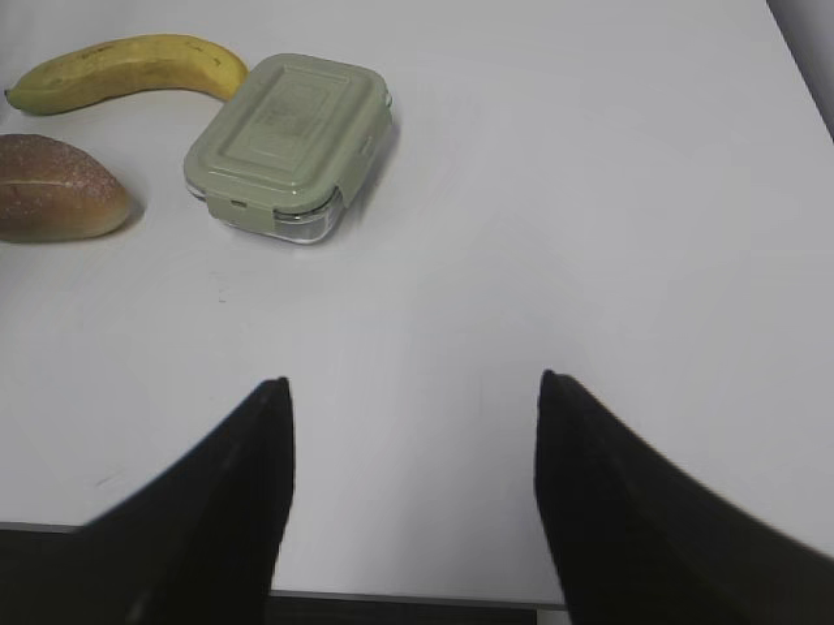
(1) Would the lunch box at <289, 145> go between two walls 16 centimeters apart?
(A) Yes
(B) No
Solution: A
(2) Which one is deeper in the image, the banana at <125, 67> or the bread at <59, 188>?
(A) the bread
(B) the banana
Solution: B
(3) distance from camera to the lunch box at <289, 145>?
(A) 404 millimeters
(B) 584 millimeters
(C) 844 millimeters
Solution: A
